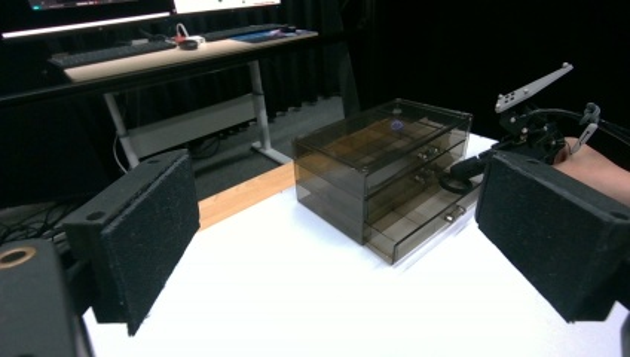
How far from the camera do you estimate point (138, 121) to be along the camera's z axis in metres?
1.912

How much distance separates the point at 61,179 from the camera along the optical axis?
1.541 meters

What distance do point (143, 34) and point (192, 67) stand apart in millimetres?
652

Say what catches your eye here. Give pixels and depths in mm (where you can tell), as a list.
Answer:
- ring [452, 182]
- keyboard [110, 52]: 1279 mm

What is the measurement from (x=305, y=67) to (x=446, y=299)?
2683mm

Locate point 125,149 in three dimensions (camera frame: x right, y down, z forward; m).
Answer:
(-0.895, -0.138, 1.514)

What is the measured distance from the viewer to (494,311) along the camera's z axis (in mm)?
308

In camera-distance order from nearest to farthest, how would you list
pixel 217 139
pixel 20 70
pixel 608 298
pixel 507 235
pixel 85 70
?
pixel 608 298 < pixel 507 235 < pixel 85 70 < pixel 20 70 < pixel 217 139

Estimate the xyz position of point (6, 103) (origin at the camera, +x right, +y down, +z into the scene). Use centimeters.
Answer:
(-76.2, -18.6, 79.2)

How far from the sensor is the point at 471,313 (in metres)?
0.309

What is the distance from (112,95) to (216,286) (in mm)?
1388

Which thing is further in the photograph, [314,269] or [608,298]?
[314,269]

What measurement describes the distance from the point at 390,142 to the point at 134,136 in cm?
147.2

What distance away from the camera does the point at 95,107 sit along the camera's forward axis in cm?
175.2

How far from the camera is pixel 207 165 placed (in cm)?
203.3

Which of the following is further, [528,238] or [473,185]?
[473,185]

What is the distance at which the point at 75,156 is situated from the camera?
58.54 inches

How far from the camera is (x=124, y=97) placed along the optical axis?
5.931ft
